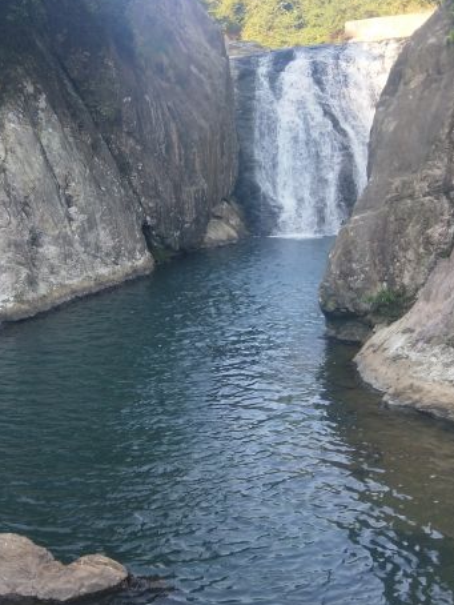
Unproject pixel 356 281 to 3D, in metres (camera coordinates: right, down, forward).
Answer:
(3.39, -0.55, 21.23)

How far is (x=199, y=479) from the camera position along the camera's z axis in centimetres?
1435

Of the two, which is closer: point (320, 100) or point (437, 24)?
point (437, 24)

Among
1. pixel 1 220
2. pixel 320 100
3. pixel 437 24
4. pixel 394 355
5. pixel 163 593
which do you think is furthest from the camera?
pixel 320 100

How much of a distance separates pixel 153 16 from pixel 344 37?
3697 centimetres

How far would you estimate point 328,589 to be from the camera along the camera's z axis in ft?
35.6

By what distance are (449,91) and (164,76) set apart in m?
23.8

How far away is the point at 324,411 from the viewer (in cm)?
1747

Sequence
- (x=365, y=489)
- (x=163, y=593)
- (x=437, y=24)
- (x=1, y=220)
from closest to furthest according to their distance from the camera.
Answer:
1. (x=163, y=593)
2. (x=365, y=489)
3. (x=437, y=24)
4. (x=1, y=220)

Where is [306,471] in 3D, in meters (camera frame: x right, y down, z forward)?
(1.41, 2.99, 14.53)

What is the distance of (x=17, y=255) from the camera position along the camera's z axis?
27342 mm

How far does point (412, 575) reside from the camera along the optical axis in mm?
11049

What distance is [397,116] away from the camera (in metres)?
21.7

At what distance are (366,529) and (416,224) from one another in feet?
32.4

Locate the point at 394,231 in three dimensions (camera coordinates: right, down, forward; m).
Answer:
(4.26, -1.82, 20.52)

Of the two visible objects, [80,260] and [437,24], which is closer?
[437,24]

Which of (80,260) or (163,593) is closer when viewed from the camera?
(163,593)

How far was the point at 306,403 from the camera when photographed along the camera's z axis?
59.1 ft

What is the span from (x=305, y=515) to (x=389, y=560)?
5.92 ft

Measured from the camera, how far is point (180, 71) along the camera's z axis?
42794 millimetres

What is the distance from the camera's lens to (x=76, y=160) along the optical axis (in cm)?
3170

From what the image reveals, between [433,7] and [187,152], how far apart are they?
146 ft

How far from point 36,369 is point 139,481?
7.80 metres
